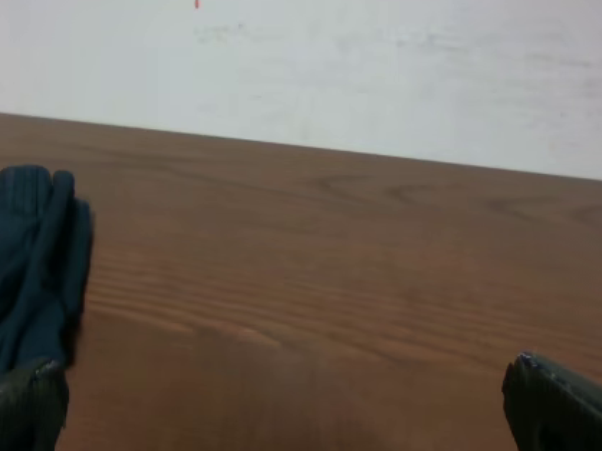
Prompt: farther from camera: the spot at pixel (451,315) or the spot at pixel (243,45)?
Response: spot at pixel (243,45)

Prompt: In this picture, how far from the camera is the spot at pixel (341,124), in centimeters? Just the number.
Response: 59

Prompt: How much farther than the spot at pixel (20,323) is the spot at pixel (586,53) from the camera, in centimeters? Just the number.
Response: 24

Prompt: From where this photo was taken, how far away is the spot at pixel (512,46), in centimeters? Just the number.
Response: 52

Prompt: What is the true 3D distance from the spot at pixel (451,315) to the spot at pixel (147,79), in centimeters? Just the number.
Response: 47

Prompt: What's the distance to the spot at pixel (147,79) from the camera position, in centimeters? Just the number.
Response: 59

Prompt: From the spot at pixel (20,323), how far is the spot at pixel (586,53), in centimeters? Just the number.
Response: 60

